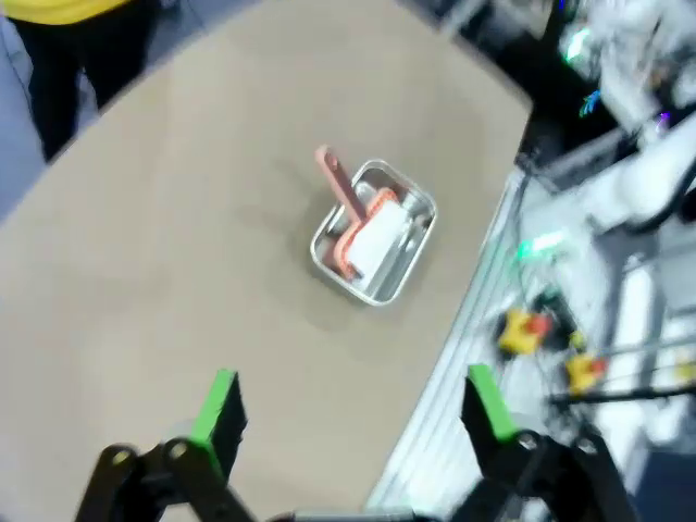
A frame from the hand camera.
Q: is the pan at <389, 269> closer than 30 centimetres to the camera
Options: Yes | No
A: No
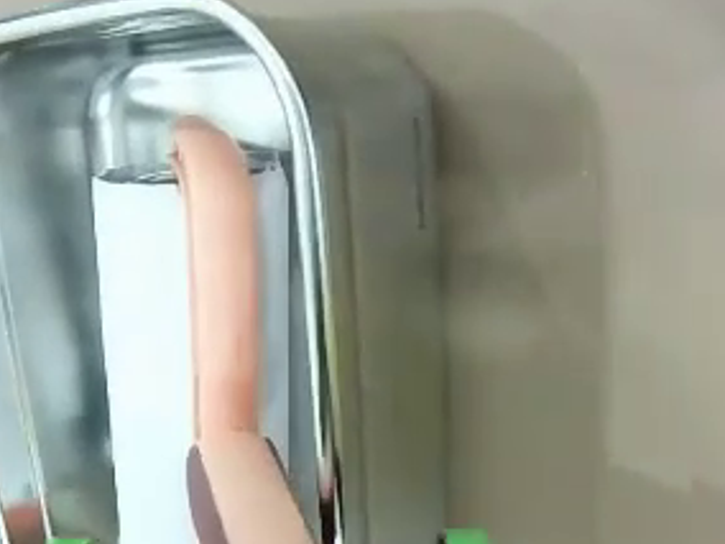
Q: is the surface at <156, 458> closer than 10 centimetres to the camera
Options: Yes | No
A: No
